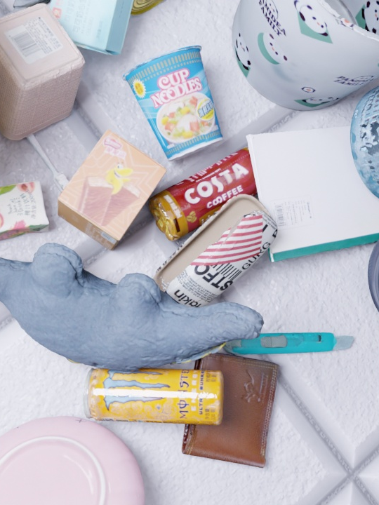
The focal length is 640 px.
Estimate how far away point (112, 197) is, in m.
0.670
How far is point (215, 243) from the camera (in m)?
0.691
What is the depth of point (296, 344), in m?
0.775
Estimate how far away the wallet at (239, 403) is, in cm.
74.8
